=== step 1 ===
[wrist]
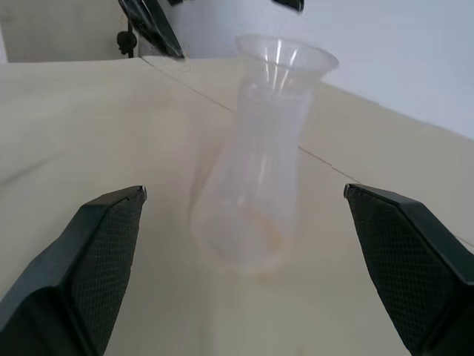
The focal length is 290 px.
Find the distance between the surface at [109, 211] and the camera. It's about 7.1 cm away.
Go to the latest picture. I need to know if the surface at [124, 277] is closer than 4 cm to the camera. no
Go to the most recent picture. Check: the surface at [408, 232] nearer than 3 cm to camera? no
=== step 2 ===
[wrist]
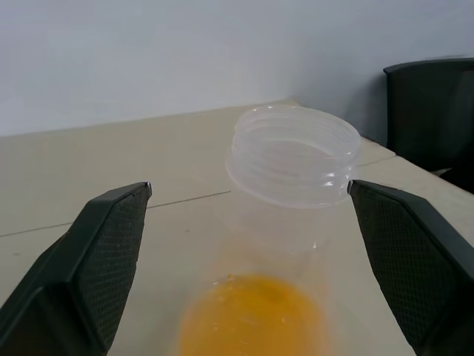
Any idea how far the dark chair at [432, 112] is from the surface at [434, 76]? 9.6 cm
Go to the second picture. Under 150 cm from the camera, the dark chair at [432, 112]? yes
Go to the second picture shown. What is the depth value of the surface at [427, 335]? Close to 6.3 cm.
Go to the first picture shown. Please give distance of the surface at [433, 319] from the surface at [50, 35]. ~116.5 cm
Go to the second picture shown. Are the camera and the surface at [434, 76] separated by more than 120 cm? no
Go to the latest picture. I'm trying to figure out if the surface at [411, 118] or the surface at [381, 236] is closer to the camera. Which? The surface at [381, 236] is the nearer one.
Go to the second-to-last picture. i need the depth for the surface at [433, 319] Maybe 6.0 cm.
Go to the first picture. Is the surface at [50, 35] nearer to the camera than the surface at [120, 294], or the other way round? The surface at [120, 294] is closest.
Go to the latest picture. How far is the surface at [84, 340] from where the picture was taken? Looks like 6.1 cm.
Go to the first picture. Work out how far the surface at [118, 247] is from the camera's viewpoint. Maybe 7.5 cm.
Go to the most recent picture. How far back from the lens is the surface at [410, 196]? Approximately 7.6 cm.
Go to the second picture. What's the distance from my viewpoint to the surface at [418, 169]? The camera is 42.7 cm from the surface at [418, 169].
